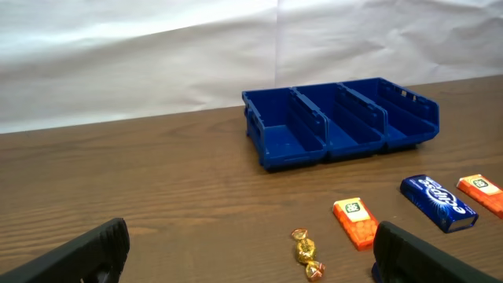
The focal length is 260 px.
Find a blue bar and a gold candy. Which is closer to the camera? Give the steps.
Blue bar: at (438, 202), depth ≈ 29.9 cm
Gold candy: at (306, 251), depth ≈ 26.8 cm
Compare the depths: 26.8 < 29.9
Closer: gold candy
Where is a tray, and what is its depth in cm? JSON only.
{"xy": [338, 119], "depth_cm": 50.8}
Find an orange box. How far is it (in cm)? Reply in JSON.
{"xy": [354, 222], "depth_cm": 29.6}
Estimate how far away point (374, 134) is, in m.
0.412
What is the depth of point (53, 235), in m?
0.312
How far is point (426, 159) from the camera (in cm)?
41.6
